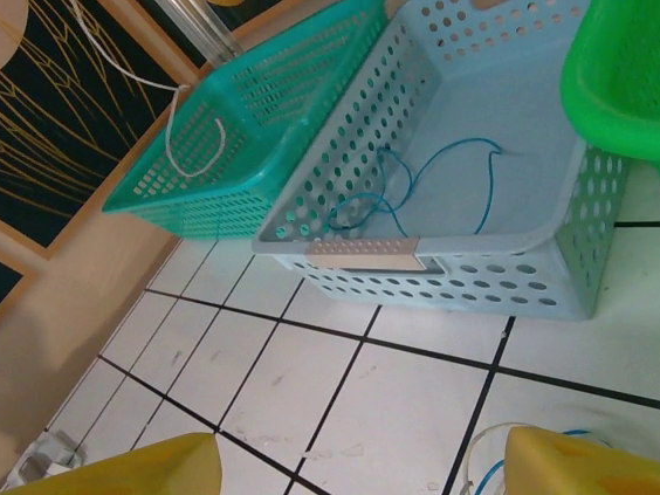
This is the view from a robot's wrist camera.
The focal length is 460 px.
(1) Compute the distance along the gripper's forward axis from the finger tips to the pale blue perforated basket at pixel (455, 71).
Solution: About 42.5 centimeters.
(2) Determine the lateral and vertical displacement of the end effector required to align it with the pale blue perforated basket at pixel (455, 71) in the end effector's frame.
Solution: 10.0 centimeters to the right, 5.8 centimeters up.
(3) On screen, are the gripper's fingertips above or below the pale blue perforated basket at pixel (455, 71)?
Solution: Below.
